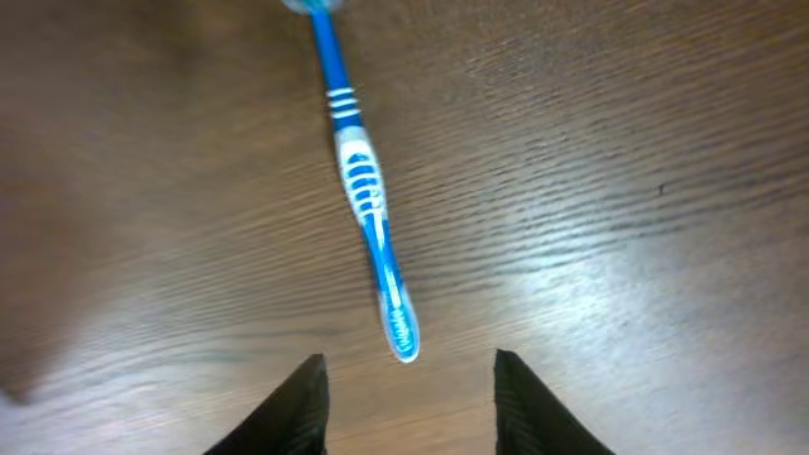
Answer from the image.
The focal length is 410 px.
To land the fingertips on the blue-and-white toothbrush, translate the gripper 1.5 cm left, 2.6 cm up and 7.5 cm forward.
